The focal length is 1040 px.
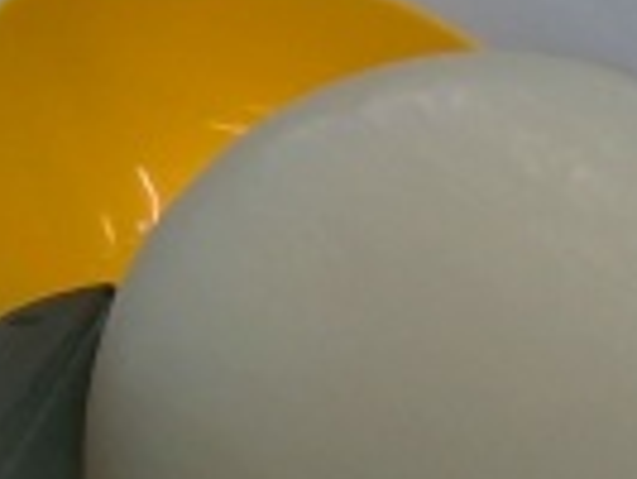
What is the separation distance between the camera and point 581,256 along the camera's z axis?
0.074 meters

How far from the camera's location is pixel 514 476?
0.073 m

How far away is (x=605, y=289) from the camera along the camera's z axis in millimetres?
73

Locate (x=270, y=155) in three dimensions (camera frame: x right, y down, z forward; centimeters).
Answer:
(-0.3, -0.6, 8.1)

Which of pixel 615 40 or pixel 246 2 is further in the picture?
pixel 615 40

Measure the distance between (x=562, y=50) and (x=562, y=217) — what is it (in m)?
0.135

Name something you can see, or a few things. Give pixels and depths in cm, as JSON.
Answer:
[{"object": "orange bowl", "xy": [160, 122], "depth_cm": 17.5}, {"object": "white ball", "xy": [495, 452], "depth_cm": 7.3}]

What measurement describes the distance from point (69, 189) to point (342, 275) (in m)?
0.101

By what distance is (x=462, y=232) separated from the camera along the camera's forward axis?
0.247ft

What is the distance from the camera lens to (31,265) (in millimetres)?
158

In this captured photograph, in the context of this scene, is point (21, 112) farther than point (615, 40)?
No

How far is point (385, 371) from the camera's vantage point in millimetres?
75

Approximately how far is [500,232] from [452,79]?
0.013m

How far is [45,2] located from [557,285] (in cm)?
11.3

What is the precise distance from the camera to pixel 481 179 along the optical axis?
76 mm

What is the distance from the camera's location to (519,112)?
7.8 cm

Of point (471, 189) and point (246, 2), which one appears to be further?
point (246, 2)

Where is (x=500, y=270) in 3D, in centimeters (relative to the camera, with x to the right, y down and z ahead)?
(1.3, 0.2, 7.4)
